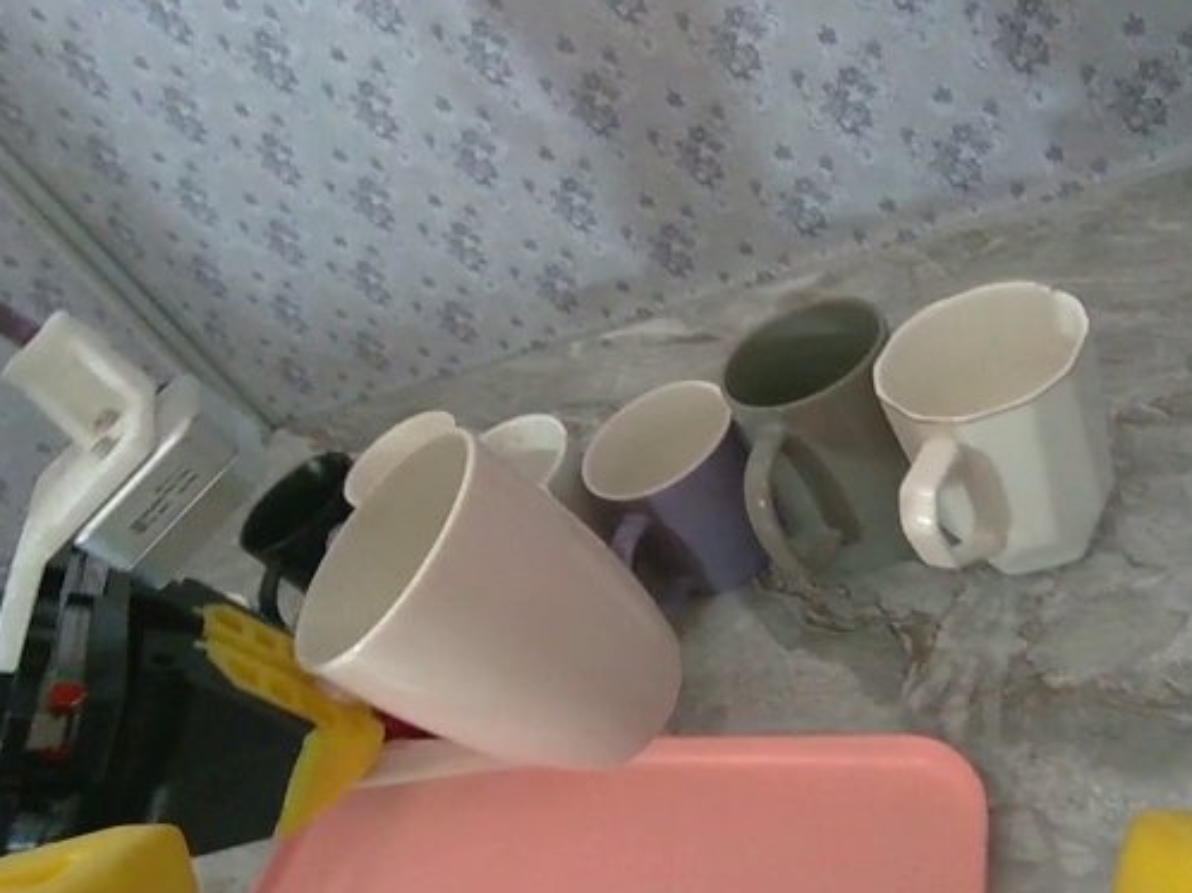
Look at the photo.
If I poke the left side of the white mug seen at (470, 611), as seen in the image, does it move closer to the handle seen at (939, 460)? yes
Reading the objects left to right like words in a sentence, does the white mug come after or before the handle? before
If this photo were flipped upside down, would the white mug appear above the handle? yes
